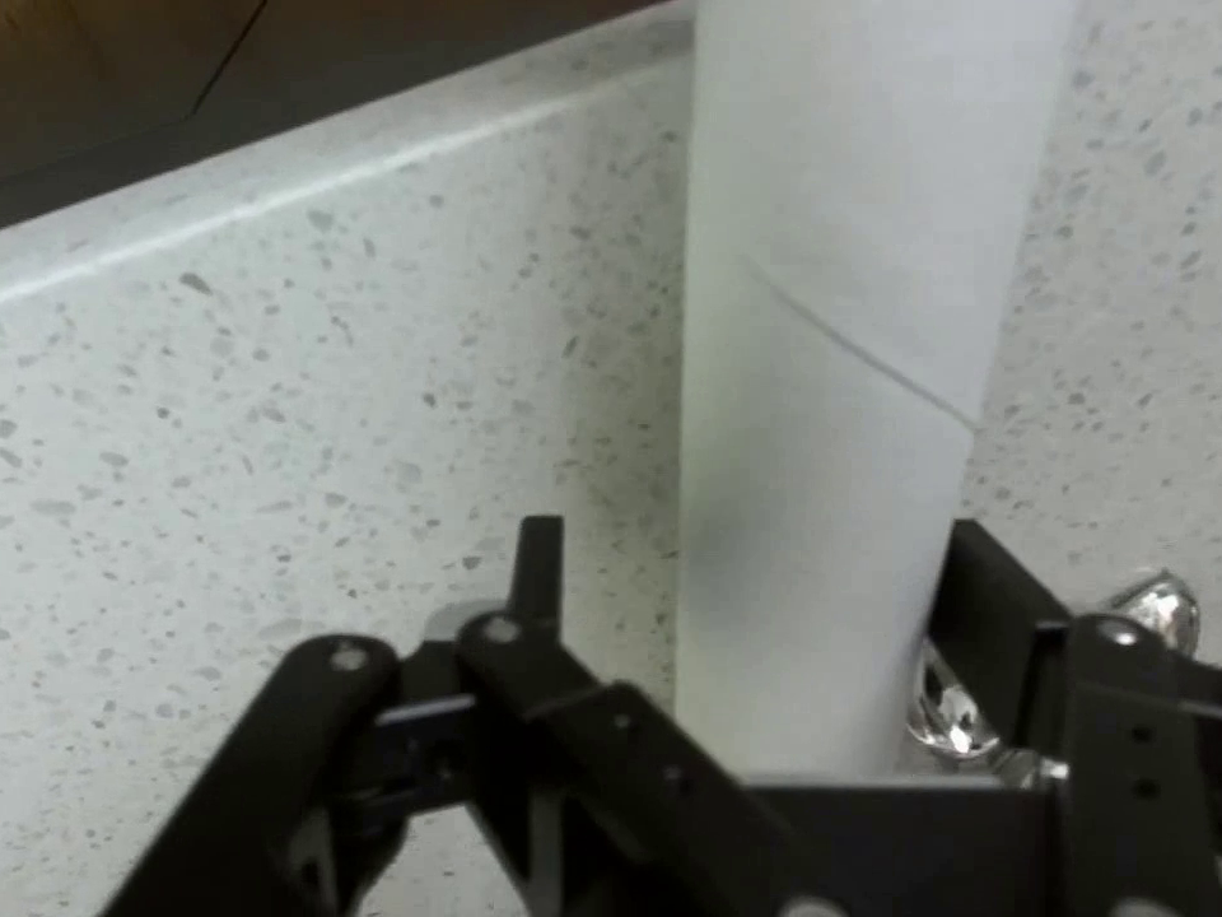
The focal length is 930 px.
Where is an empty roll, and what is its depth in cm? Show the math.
Pixel: (821, 484)
Edge pixels: (682, 375), (985, 391)
Size in the image = √((985 − 682)² + (391 − 375)²) = 303 px
Real size ≈ 4.5 cm
Distance from the camera = focal length × real size ÷ size in the image = 930 × 4.5 ÷ 303 = 13.8 cm
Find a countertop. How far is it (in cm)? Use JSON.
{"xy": [197, 535], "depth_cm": 17.4}
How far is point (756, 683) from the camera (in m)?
0.161
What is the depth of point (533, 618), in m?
0.126
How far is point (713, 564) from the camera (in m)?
0.157
